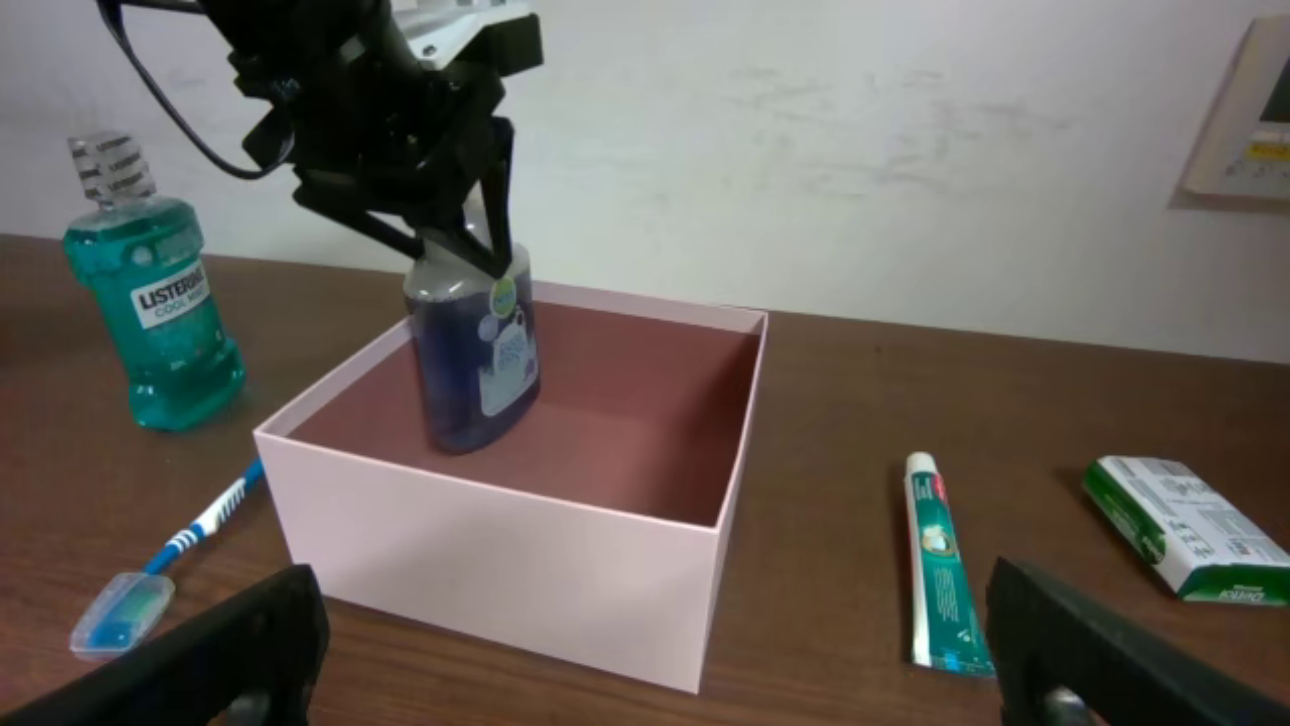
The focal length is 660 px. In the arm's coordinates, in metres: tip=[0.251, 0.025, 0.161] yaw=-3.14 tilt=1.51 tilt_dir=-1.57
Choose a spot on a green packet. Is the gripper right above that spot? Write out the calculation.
Green packet: at (1212, 553)
Spot straight below the gripper: below the picture
Gap right in the picture ≈ 0.283 m
Gap up in the picture ≈ 0.169 m
Picture right, in the arm's axes = (cos(yaw), sin(yaw)) = (cos(-3.14), sin(-3.14)) = (-1.000, -0.002)
Picture up, in the arm's axes = (-sin(yaw), cos(yaw)) = (0.002, -1.000)
Move = gap right * picture right + gap up * picture up = 0.283 * (-1.000, -0.002) + 0.169 * (0.002, -1.000) = (-0.283, -0.170) m
Goal = tip + move = (0.251, 0.025) + (-0.283, -0.170) = (-0.032, -0.145) m
Distance to move = sqrt((-0.283)^2 + (-0.170)^2) = 0.330 m
Lined up (within 0.02 m)? 0.330 >= 0.02, so no
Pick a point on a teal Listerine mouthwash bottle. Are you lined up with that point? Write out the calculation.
Teal Listerine mouthwash bottle: at (132, 245)
Spot straight below the gripper: below the picture
Gap right in the picture ≈ -0.286 m
Gap up in the picture ≈ 0.281 m
Picture right, in the arm's axes = (cos(yaw), sin(yaw)) = (cos(-3.14), sin(-3.14)) = (-1.000, -0.002)
Picture up, in the arm's axes = (-sin(yaw), cos(yaw)) = (0.002, -1.000)
Move = gap right * picture right + gap up * picture up = -0.286 * (-1.000, -0.002) + 0.281 * (0.002, -1.000) = (0.287, -0.280) m
Goal = tip + move = (0.251, 0.025) + (0.287, -0.280) = (0.538, -0.255) m
Distance to move = sqrt(0.287^2 + (-0.280)^2) = 0.401 m
Lined up (within 0.02 m)? 0.401 >= 0.02, so no
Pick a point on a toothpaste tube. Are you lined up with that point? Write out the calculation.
Toothpaste tube: at (952, 648)
Spot straight below the gripper: below the picture
Gap right in the picture ≈ 0.143 m
Gap up in the picture ≈ 0.125 m
Picture right, in the arm's axes = (cos(yaw), sin(yaw)) = (cos(-3.14), sin(-3.14)) = (-1.000, -0.002)
Picture up, in the arm's axes = (-sin(yaw), cos(yaw)) = (0.002, -1.000)
Move = gap right * picture right + gap up * picture up = 0.143 * (-1.000, -0.002) + 0.125 * (0.002, -1.000) = (-0.143, -0.125) m
Goal = tip + move = (0.251, 0.025) + (-0.143, -0.125) = (0.108, -0.100) m
Distance to move = sqrt((-0.143)^2 + (-0.125)^2) = 0.190 m
Lined up (within 0.02 m)? 0.190 >= 0.02, so no
